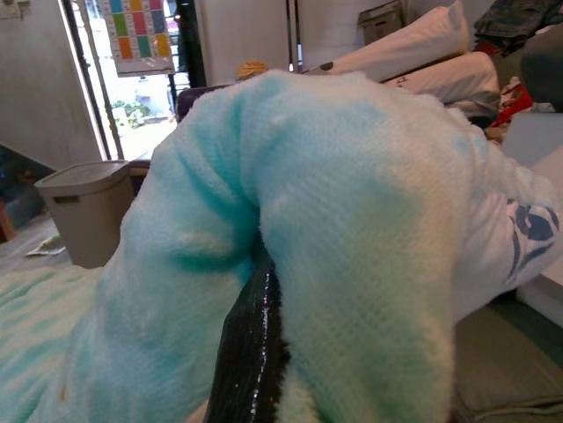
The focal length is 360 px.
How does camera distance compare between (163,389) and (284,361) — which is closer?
(284,361)

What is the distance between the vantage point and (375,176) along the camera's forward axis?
5.8cm

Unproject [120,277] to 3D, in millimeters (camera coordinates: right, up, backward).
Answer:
(-39, -17, -88)

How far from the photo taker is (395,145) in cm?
6.0

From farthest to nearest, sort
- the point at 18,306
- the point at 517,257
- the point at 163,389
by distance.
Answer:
the point at 18,306
the point at 517,257
the point at 163,389

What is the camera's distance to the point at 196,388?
0.268 ft

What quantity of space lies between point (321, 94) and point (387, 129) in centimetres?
1.6

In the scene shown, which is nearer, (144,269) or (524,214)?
(144,269)

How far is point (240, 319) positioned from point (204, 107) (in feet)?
0.174

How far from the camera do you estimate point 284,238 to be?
0.212ft

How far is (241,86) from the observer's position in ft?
0.281

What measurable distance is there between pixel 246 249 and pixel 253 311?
1.01 inches

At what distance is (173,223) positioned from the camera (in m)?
0.086

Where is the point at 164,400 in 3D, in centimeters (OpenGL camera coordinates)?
(-2.6, -4.3, -8.1)

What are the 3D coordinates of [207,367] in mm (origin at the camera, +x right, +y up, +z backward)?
(-17, -37, -83)

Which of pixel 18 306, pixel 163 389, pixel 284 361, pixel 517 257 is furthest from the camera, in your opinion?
pixel 18 306

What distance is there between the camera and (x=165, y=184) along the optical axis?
0.090 meters

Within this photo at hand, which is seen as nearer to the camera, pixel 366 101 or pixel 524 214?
pixel 366 101

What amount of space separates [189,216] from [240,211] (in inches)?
0.48

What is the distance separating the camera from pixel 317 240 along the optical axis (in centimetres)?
6.0

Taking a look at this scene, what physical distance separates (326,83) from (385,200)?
30 millimetres

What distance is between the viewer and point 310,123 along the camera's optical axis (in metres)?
0.067

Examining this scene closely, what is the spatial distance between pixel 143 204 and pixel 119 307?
0.026m
